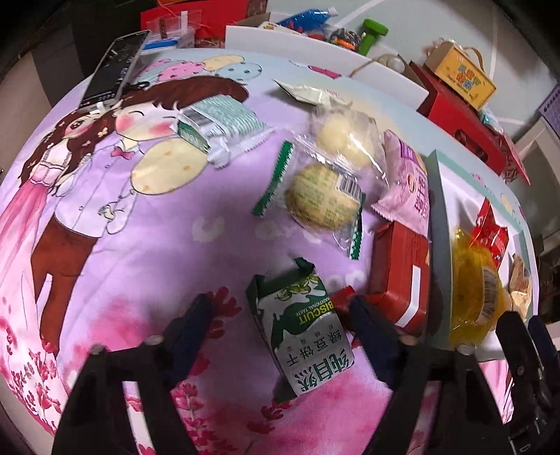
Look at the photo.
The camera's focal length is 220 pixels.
Quick one: depth of the green-and-white biscuit pack at pixel (301, 332)? A rough figure will do.
4 inches
Quick one: depth of the teal-white pack at pixel (217, 126)? A rough figure will do.
5 inches
Quick one: depth of the small red packet at pixel (341, 297)? A rough figure will do.
5 inches
Quick one: depth of the red box at pixel (399, 273)? A rough figure will do.
5 inches
Quick one: depth of the spot at (143, 215)? A rough figure will do.
5 inches
